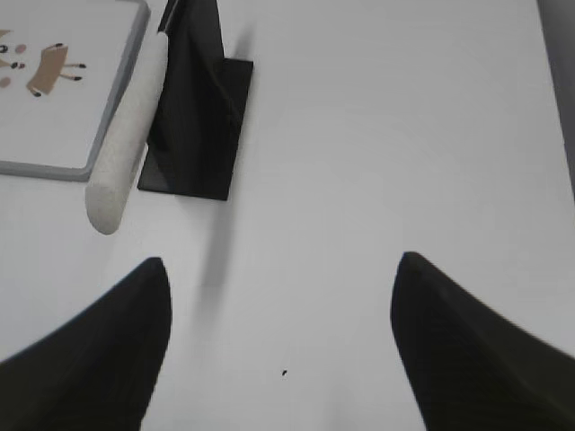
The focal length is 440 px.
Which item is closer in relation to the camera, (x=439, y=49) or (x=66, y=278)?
(x=66, y=278)

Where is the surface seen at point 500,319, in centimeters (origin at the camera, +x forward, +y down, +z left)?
(8.6, 2.3, -4.1)

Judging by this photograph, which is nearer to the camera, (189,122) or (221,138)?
(189,122)

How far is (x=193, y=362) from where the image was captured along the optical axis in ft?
1.069

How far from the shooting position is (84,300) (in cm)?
34.0

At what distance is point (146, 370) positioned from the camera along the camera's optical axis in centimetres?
10.1

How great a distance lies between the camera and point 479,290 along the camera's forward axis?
35.6cm

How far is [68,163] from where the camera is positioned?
0.382m

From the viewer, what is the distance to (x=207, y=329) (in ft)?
1.100

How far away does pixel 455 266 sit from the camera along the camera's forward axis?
1.190ft

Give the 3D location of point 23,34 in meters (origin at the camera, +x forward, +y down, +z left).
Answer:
(0.440, -0.163, 0.263)

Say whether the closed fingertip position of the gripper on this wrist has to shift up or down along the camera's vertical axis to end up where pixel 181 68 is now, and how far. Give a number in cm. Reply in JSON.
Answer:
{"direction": "up", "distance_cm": 11.4}

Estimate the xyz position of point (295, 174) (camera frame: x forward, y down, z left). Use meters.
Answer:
(0.392, -0.022, -0.005)

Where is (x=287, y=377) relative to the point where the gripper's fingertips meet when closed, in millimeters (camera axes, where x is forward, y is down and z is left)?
(203, 105, 1)

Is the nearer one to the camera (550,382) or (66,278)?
(550,382)

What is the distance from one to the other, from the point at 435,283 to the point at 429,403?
1.07 inches

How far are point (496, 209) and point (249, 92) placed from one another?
250 mm

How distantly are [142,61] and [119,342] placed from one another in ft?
0.714

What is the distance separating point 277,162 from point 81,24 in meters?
0.250

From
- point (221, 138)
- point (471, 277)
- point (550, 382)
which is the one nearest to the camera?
point (550, 382)

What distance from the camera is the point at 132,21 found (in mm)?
453

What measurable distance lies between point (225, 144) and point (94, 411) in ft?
1.100

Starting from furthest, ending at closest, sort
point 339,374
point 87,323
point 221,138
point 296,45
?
point 296,45
point 221,138
point 339,374
point 87,323

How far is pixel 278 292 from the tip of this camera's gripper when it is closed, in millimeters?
233

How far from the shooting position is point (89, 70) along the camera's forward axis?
42.4 cm

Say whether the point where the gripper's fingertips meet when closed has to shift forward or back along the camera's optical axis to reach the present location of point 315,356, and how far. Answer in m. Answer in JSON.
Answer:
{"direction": "forward", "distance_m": 0.209}

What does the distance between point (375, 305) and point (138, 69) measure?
0.240 m
